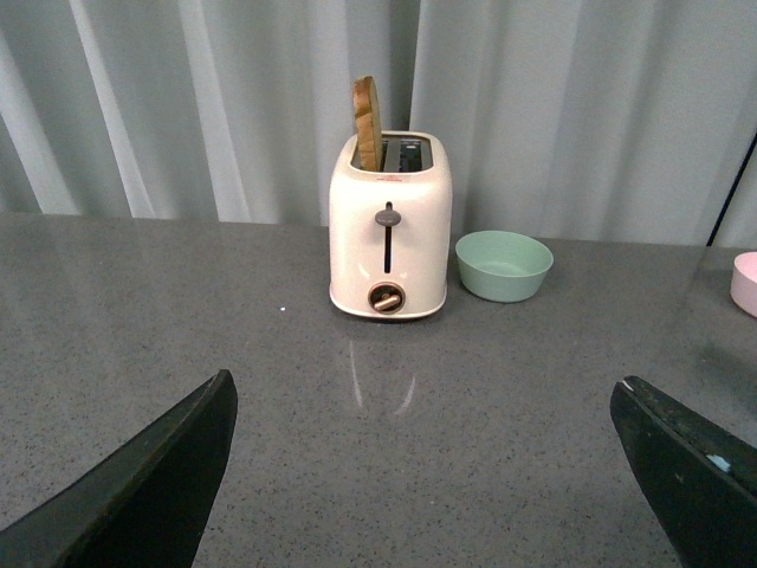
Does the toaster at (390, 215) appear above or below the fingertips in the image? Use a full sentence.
The toaster at (390, 215) appears above the fingertips in the image.
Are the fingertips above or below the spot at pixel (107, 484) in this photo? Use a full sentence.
The fingertips appear above the spot at pixel (107, 484) in the photo.
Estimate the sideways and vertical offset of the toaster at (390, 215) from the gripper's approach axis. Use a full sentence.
To center the toaster at (390, 215) on the tool axis, the gripper moves 0.4 centimetres to the right and 9.2 centimetres down.
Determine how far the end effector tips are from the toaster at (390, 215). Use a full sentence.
Distance from the claw tips to the toaster at (390, 215) is estimated at 35.5 centimetres.
